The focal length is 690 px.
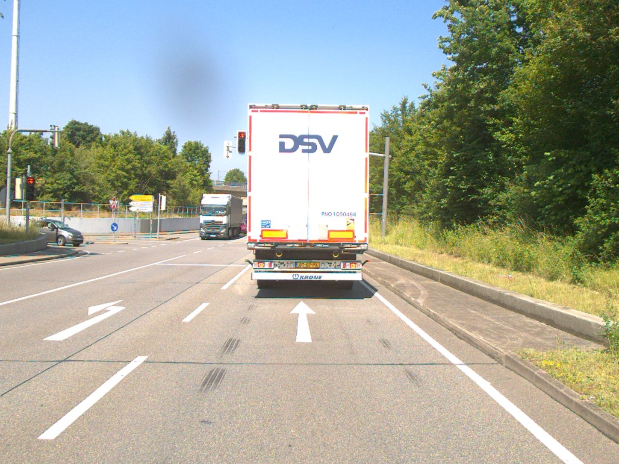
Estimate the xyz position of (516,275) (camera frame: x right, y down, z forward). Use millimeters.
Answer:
(4977, 994, 16554)

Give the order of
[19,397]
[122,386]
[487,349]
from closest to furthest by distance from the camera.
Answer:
1. [19,397]
2. [122,386]
3. [487,349]

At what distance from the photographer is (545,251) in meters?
16.6

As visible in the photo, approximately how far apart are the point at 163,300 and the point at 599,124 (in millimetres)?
10652

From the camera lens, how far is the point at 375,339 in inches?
385

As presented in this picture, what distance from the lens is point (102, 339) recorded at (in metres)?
9.46

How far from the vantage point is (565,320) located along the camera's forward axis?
982 cm

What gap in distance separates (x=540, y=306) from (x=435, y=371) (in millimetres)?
4116

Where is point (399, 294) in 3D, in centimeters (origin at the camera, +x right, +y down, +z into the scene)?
(210, 139, 1617)

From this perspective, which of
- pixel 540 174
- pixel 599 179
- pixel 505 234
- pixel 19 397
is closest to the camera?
pixel 19 397

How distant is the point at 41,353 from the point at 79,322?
2.73 metres

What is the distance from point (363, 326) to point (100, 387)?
516cm

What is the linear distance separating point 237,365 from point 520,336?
3885mm

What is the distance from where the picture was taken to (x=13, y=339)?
9.34 meters

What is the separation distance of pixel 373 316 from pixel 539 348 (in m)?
4.47

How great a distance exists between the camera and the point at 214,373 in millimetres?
7308

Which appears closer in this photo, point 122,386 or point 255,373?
point 122,386

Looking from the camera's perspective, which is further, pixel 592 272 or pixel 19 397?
pixel 592 272

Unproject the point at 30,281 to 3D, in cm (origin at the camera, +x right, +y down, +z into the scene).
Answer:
(-749, 127, 1863)

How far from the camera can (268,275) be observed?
16814 mm

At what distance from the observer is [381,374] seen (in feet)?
24.1

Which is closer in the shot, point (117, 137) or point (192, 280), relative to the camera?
point (192, 280)

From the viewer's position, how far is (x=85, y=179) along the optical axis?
71648 mm
